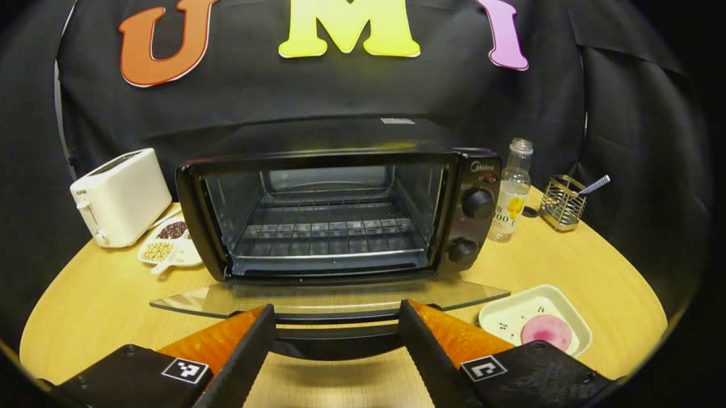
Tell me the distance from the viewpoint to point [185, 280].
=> 285 mm.
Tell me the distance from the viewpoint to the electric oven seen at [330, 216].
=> 383 mm.
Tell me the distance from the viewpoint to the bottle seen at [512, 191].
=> 340 mm.
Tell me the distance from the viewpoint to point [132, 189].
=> 332 mm.
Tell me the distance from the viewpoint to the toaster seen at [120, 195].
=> 297 mm.
